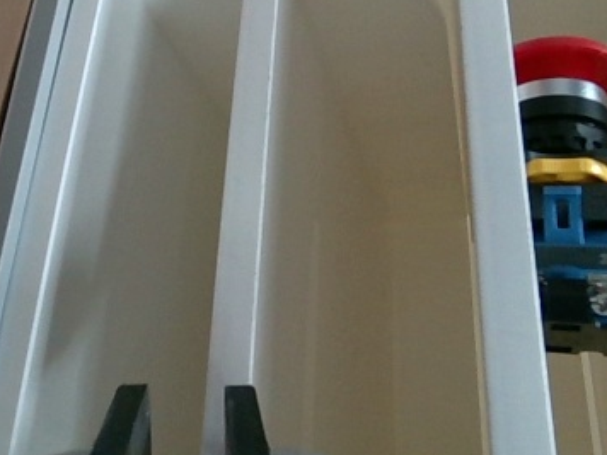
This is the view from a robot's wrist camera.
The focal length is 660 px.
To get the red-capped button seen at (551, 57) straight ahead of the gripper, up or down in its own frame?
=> For pointing at the red-capped button seen at (551, 57), the required vertical shift in the end effector's frame is up.
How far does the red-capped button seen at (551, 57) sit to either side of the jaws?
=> Roughly 3.8 in to the right for the red-capped button seen at (551, 57).
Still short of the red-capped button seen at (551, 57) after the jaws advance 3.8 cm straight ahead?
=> No.
